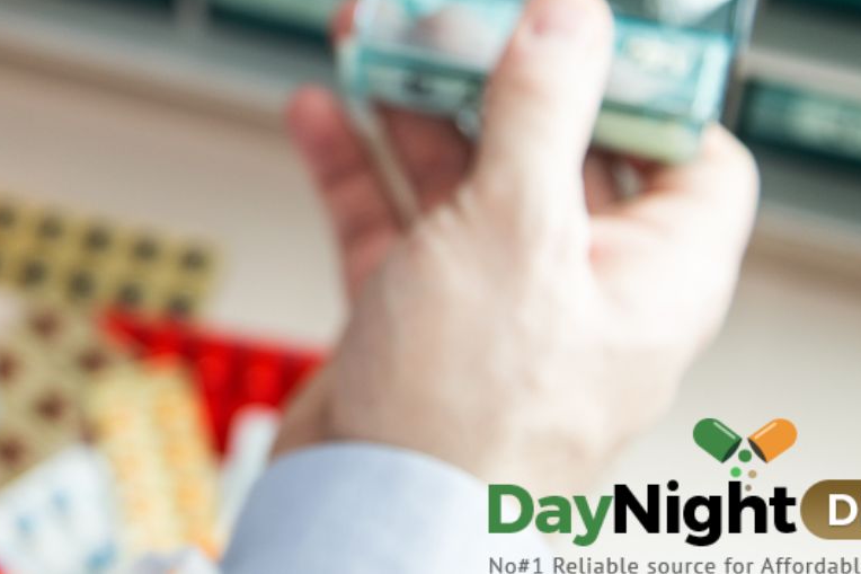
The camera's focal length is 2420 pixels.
How far away from the viewer does the red blister pack located at column 220, row 365 sit in mm? No need to be exact.
about 650 millimeters
